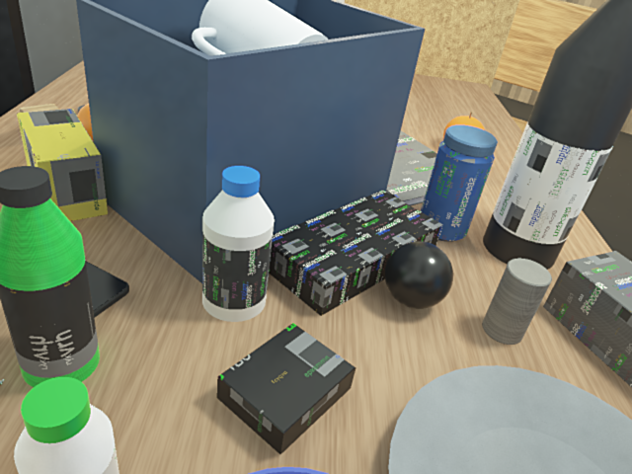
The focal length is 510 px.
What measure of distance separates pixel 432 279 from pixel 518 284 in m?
0.07

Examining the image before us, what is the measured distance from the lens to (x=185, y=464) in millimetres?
353

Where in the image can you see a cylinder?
[515, 300]

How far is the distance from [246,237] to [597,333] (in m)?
0.35

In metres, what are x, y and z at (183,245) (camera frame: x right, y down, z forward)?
(-0.131, 0.008, 0.506)

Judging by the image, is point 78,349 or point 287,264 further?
point 287,264

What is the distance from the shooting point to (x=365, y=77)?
53.8 cm

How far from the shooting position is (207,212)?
1.411 feet

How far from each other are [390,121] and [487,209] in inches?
7.89

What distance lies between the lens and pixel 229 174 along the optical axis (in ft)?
1.36

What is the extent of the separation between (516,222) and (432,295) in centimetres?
16.8

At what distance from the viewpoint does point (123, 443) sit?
0.36 meters

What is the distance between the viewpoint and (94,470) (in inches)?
10.50

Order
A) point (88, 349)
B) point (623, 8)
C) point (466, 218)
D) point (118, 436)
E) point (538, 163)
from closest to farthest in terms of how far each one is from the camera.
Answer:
point (118, 436)
point (88, 349)
point (623, 8)
point (538, 163)
point (466, 218)

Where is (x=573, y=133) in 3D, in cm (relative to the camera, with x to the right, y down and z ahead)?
(25.4, -10.2, 50.8)

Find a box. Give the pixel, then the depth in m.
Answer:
(284, 386), 0.385 m

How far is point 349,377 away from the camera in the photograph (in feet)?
1.34

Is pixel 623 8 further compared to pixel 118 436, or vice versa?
pixel 623 8

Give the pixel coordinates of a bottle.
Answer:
(64,432)

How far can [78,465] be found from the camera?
25.9 centimetres

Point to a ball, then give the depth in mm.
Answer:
[419,275], 477 mm
